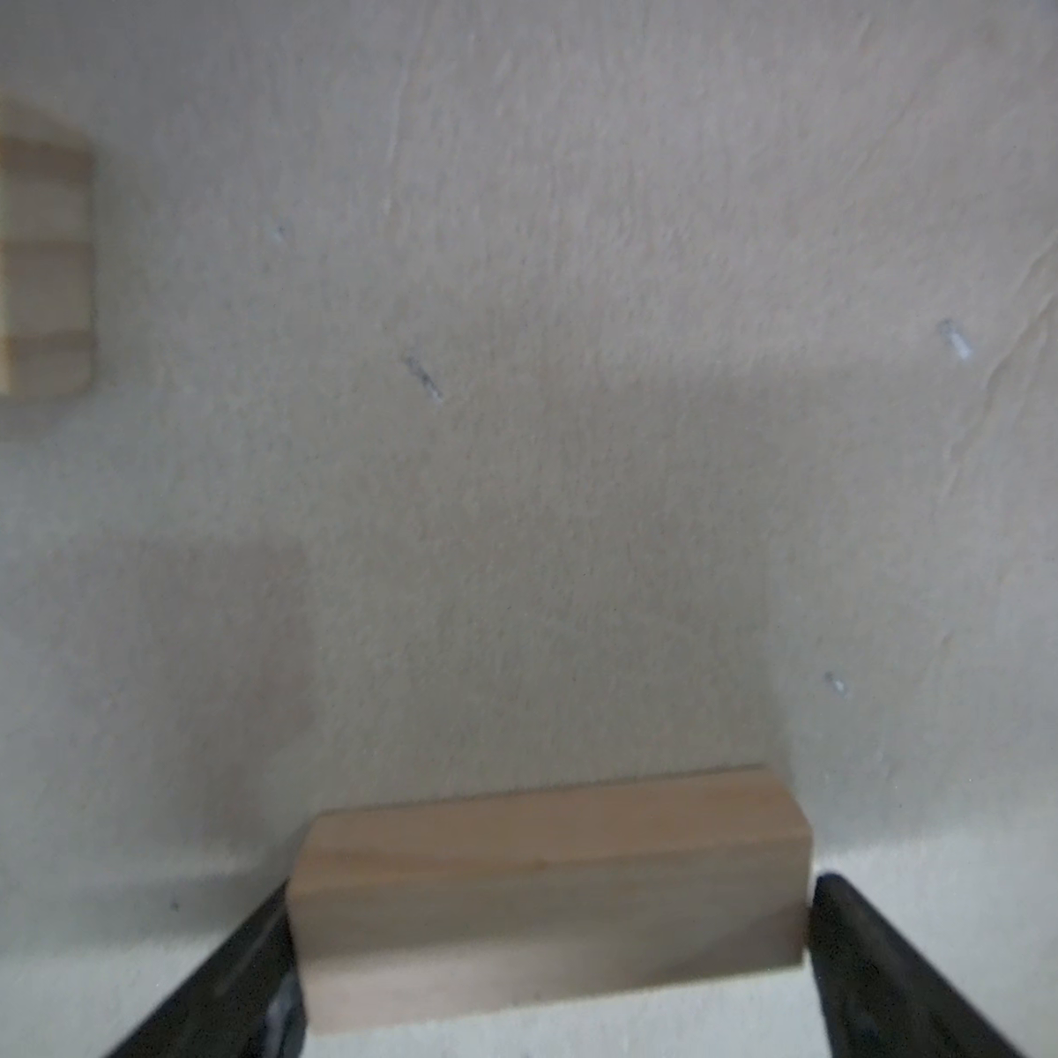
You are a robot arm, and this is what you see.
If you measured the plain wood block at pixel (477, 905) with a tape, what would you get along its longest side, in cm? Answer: 7.4 centimetres.
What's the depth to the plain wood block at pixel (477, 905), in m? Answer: 0.083 metres.
